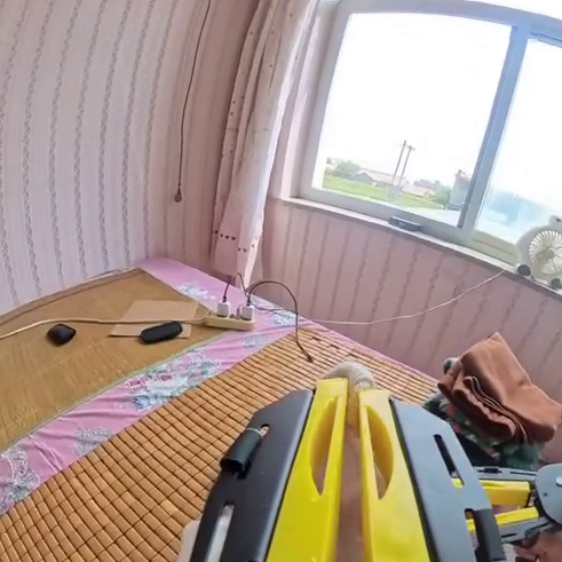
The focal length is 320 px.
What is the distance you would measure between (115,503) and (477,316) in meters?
1.439

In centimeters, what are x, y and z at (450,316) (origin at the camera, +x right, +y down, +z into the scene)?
(75.8, 13.2, 132.6)

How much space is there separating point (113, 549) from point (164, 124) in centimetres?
163.6

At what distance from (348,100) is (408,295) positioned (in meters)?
1.059

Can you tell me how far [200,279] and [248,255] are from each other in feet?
0.950

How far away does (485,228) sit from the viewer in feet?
4.269

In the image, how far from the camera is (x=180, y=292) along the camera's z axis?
136.4 cm

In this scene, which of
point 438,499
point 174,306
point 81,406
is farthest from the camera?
point 174,306

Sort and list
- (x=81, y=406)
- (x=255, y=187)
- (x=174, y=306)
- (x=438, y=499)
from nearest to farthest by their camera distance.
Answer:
(x=438, y=499) → (x=81, y=406) → (x=174, y=306) → (x=255, y=187)

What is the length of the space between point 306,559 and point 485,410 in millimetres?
628

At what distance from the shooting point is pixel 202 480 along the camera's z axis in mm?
565

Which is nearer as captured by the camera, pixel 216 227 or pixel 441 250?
pixel 441 250

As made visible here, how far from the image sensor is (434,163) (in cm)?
139.0

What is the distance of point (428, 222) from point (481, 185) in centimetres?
29.9

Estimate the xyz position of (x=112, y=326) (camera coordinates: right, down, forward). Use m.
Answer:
(-0.599, 0.125, 1.087)

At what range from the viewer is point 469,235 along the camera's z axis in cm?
132.7

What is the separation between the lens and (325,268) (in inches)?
67.06

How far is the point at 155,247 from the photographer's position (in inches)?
66.83

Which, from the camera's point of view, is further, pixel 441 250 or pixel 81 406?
pixel 441 250

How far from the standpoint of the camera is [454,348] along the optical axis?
132.9cm

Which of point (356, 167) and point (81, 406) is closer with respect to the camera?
point (81, 406)

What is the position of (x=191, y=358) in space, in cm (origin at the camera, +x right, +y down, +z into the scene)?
(-27.3, 21.9, 94.8)

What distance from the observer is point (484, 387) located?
0.550m
